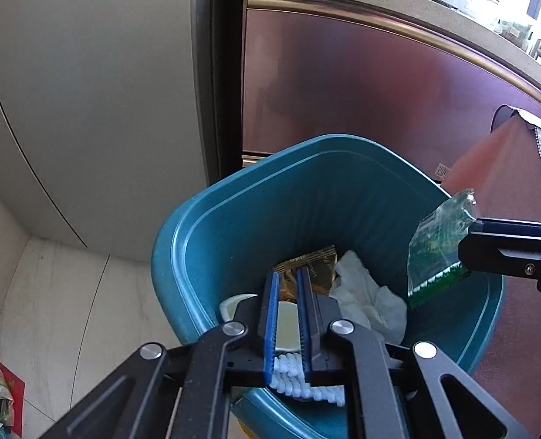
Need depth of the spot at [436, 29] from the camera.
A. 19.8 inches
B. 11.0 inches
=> B. 11.0 inches
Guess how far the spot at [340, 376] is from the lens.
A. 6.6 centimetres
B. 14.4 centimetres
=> A. 6.6 centimetres
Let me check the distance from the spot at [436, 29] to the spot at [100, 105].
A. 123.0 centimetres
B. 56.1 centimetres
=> B. 56.1 centimetres
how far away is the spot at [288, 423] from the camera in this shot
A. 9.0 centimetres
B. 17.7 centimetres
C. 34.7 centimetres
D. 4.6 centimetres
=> A. 9.0 centimetres
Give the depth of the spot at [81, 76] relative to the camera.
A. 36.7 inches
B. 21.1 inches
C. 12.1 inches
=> C. 12.1 inches
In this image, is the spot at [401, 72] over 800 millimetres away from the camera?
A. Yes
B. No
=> B. No
